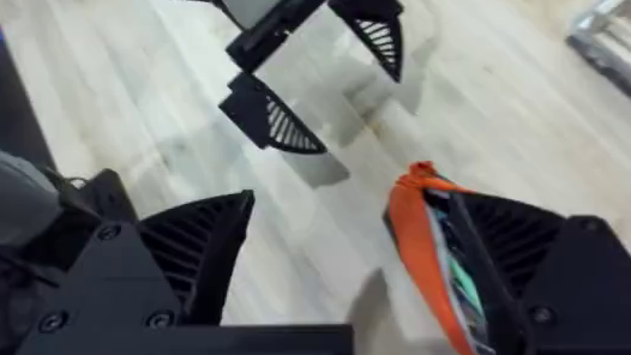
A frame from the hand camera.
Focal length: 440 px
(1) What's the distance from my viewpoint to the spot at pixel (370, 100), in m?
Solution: 0.501 meters from the camera.
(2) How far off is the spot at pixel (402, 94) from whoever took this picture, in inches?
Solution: 19.4 inches from the camera.
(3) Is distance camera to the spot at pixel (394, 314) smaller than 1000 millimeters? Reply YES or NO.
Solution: YES
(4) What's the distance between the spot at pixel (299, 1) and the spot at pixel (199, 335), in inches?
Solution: roughly 12.0 inches
